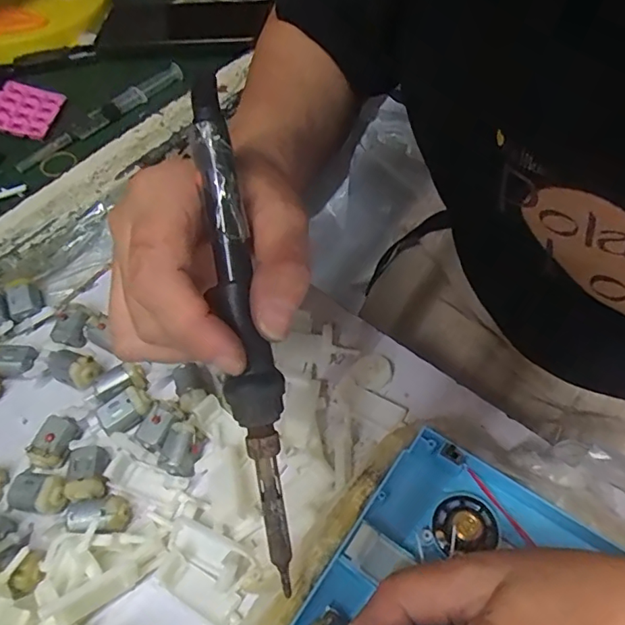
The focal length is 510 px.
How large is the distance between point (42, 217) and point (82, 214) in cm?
2.8

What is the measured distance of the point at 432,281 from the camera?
42.7 cm

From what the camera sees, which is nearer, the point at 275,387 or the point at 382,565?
the point at 275,387

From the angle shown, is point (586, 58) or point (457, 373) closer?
point (586, 58)

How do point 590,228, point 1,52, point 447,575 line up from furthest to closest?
point 1,52, point 590,228, point 447,575

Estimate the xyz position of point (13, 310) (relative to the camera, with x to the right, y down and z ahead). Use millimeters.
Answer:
(-196, -2, 336)

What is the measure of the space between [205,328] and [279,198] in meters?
0.067

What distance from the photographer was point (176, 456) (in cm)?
27.4

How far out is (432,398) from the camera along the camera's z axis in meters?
0.304

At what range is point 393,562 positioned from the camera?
221 millimetres

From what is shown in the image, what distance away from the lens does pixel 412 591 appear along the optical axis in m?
0.185

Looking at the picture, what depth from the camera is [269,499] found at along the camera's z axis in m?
0.193

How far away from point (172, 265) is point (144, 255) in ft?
0.033

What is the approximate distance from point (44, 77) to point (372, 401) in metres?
0.472

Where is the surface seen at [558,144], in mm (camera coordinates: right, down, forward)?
(99, -68, 207)

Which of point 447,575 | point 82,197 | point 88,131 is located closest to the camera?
point 447,575

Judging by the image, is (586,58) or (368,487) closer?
(586,58)

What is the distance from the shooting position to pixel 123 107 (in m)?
0.465

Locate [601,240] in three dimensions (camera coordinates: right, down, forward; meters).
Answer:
(0.127, -0.032, 0.225)

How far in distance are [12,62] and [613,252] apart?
580 mm

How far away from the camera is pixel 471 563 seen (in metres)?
0.181

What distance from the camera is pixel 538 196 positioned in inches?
8.92

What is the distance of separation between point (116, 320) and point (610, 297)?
0.234 metres
